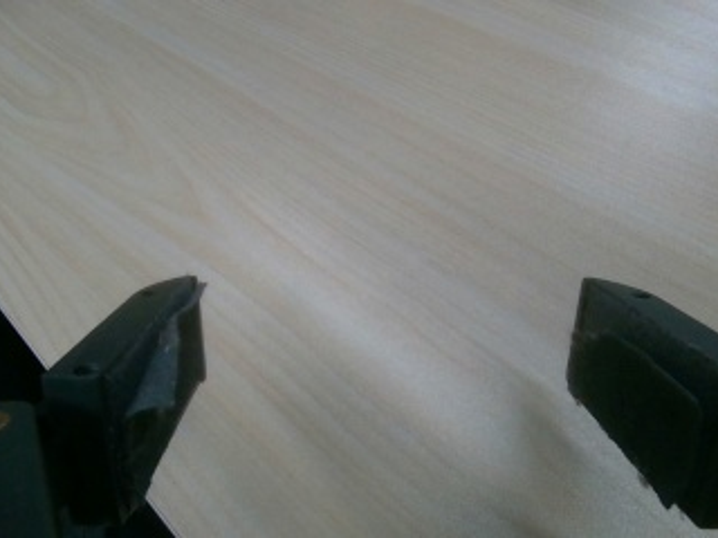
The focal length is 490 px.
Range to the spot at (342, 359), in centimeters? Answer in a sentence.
The spot at (342, 359) has a depth from the camera of 12.8 centimeters.
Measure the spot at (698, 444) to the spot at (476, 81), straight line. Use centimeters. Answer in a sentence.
The direct distance between the spot at (698, 444) and the spot at (476, 81) works out to 14.4 centimeters.
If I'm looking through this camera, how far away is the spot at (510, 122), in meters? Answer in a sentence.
The camera sees the spot at (510, 122) at a depth of 0.166 meters.
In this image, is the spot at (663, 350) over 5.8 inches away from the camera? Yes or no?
No.
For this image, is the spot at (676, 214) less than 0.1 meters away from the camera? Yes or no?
No.
